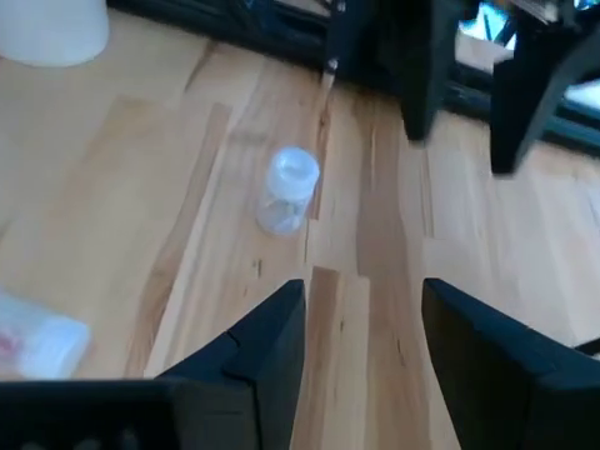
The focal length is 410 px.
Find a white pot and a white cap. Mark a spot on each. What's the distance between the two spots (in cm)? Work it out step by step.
White pot: at (46, 33), depth ≈ 30.2 cm
White cap: at (294, 173), depth ≈ 25.9 cm
Difference across the image ≈ 22.1 cm
Depth difference = 30.2 - 25.9 = 4.3 cm
Total distance = √(difference across the image² + depth difference²) = √(22.1² + 4.3²) = 22.5 cm
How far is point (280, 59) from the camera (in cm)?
41.4
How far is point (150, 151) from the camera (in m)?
0.307
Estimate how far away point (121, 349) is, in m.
0.230
